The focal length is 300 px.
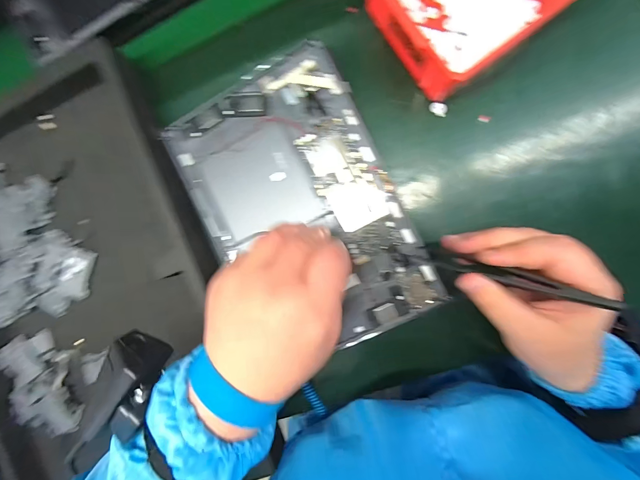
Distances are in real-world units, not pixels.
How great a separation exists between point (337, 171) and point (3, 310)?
386mm

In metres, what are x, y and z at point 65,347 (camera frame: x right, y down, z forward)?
(-0.276, 0.117, 0.328)

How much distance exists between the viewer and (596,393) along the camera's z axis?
0.656 ft

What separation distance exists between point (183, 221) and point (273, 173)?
0.094 meters

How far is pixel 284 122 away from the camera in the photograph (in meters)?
0.273

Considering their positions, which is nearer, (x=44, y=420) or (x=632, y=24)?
(x=632, y=24)

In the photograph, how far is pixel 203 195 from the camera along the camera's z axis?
291 mm

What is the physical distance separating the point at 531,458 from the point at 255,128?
32.4 centimetres

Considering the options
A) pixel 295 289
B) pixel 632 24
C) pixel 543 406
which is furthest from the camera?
pixel 632 24

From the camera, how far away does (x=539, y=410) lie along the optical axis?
0.220 m

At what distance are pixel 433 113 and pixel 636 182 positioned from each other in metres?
0.181

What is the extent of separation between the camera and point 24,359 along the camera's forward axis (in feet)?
1.077

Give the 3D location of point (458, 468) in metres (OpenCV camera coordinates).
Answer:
(0.089, 0.148, 0.196)

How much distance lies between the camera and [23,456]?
324 mm

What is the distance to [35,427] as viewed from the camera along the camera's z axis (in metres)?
0.322

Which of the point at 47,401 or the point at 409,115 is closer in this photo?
the point at 409,115

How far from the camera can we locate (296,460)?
24.3cm

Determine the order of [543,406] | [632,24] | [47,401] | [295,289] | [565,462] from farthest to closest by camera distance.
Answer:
[47,401] → [632,24] → [543,406] → [565,462] → [295,289]

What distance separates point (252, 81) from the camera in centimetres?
27.4

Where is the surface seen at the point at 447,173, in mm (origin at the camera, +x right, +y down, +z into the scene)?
(119, -62, 281)

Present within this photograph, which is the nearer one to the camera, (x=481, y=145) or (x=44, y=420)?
(x=481, y=145)

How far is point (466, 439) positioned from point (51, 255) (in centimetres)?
41.3

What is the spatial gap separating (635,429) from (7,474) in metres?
0.564
